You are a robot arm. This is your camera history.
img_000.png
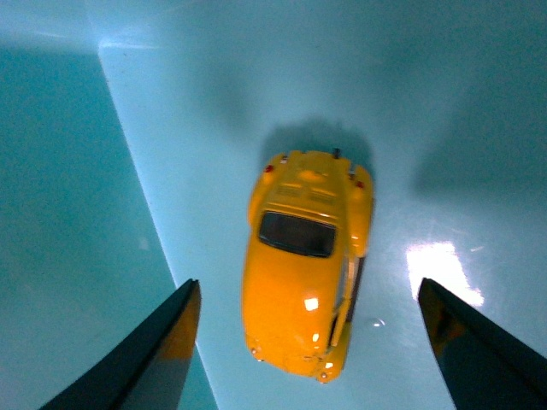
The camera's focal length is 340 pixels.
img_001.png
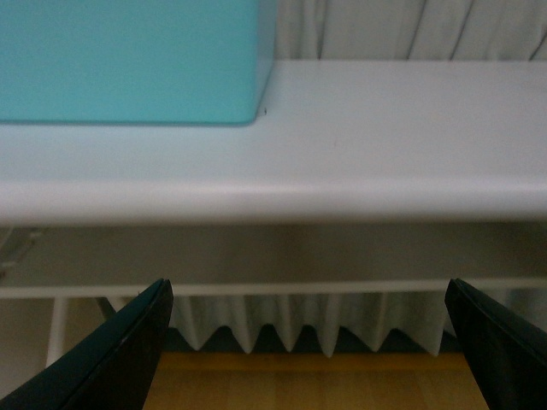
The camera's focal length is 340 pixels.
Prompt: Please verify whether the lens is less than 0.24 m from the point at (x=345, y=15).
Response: No

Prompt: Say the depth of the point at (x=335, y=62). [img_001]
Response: The camera is 0.549 m from the point at (x=335, y=62).

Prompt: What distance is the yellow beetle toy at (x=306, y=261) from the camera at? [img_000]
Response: Somewhere near 0.113 m.

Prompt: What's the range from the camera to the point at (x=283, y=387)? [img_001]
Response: The depth is 0.834 m.

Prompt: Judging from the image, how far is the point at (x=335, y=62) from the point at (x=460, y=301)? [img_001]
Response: Around 0.530 m.

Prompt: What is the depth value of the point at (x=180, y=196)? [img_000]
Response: Roughly 0.182 m from the viewpoint.

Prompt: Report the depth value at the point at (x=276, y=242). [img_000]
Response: Roughly 0.117 m.

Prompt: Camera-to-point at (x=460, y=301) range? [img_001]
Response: Depth: 0.092 m.

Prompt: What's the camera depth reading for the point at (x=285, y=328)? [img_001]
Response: Roughly 0.863 m from the viewpoint.

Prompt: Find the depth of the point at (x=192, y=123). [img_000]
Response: Estimated at 0.162 m.

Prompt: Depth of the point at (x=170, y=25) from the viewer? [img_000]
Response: It's about 0.147 m away.

